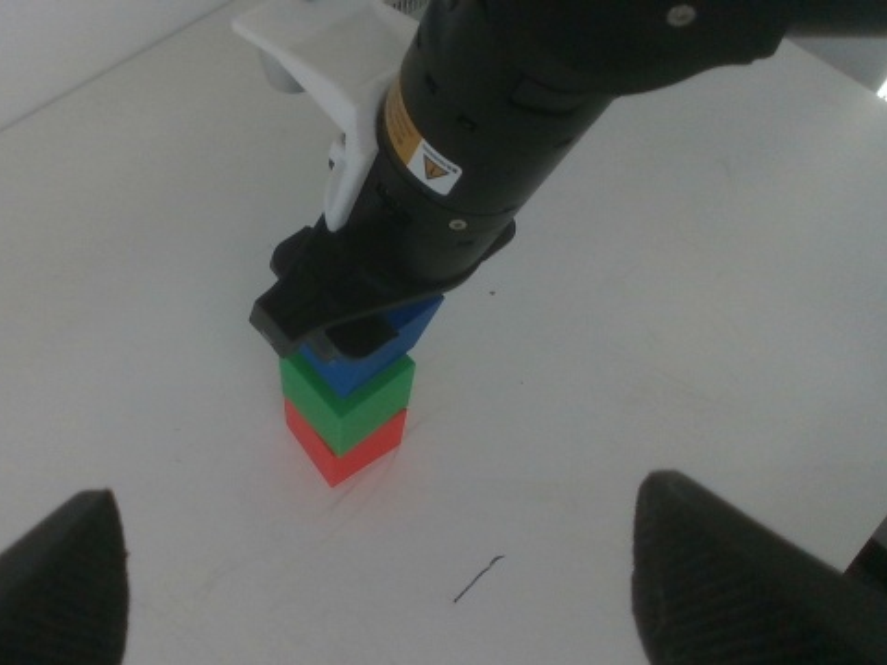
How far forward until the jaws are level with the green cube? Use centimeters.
26.4 centimetres
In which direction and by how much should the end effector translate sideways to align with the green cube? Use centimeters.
left 1.0 centimetres
